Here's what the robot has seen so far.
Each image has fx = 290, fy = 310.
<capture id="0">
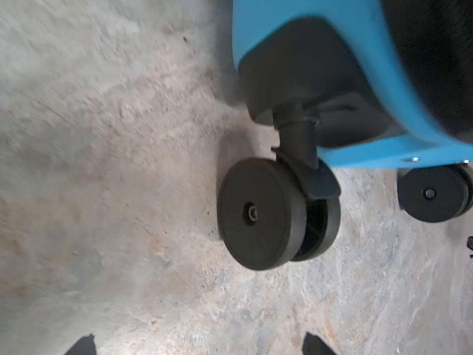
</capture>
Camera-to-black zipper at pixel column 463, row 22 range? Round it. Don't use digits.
nine centimetres
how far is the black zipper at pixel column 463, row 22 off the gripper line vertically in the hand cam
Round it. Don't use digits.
up nine centimetres
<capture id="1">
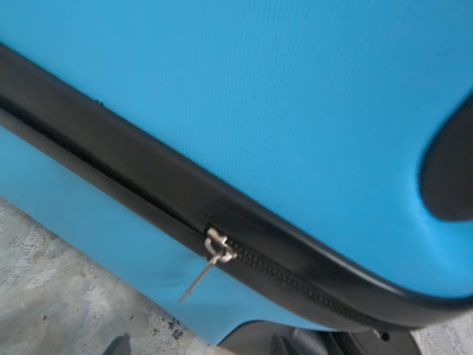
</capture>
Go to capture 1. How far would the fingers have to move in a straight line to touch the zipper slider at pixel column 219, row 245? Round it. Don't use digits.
three centimetres
